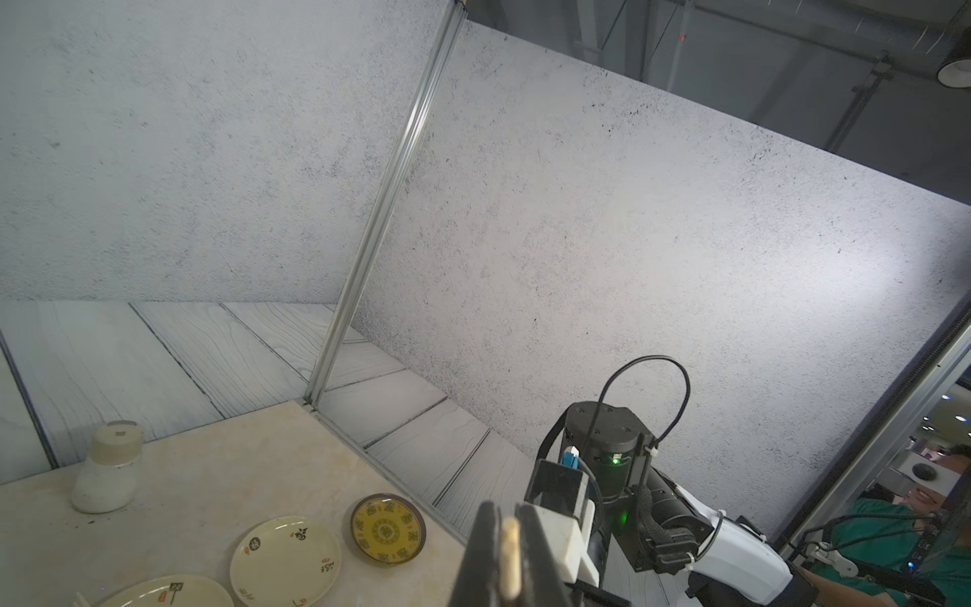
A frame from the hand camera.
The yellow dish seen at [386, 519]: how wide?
146 mm
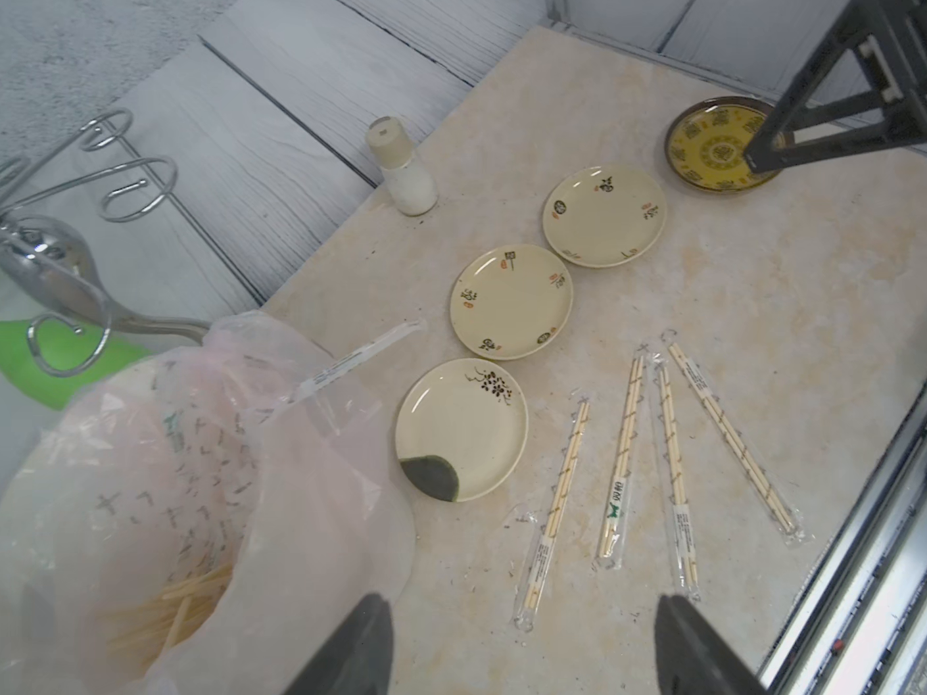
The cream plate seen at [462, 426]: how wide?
145 mm
